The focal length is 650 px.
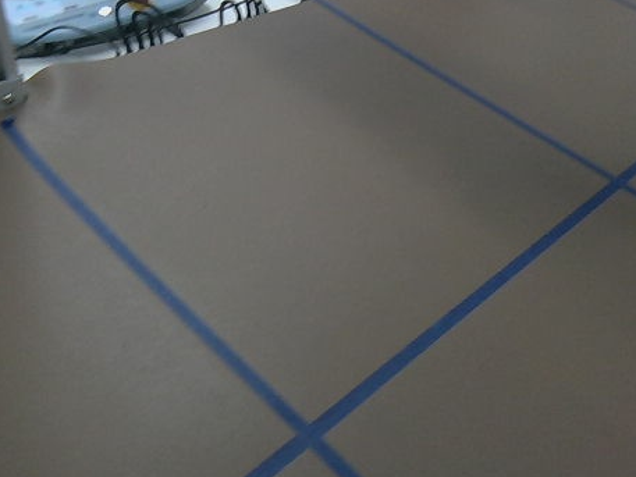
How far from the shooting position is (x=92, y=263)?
42.2 cm

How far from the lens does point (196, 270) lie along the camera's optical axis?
1.416ft

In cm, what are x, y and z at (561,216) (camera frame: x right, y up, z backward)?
(19.5, 1.8, -52.2)

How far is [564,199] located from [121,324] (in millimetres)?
362

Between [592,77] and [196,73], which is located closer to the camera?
[196,73]

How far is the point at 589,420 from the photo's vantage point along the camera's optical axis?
0.406m

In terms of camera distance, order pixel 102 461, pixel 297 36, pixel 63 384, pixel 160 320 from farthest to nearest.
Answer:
pixel 297 36
pixel 160 320
pixel 63 384
pixel 102 461

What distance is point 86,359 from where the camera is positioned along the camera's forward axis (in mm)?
378

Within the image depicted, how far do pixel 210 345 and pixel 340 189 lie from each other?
0.559 ft

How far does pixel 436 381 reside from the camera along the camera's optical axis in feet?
1.332

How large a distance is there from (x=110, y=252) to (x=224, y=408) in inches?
5.35

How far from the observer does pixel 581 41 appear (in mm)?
708

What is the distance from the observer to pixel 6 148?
47.7 cm

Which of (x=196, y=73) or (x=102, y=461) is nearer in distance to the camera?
(x=102, y=461)

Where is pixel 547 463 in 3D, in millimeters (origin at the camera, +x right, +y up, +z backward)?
(135, -133, -382)

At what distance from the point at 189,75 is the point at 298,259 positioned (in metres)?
0.218

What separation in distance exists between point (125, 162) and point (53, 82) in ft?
0.370

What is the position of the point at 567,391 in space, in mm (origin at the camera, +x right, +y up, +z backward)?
(159, -98, -417)

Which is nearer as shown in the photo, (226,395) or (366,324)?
(226,395)

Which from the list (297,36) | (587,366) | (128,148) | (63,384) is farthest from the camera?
(297,36)

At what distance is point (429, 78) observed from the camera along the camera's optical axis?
61.8 cm

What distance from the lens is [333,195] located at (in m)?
0.498

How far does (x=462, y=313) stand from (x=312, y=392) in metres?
0.124
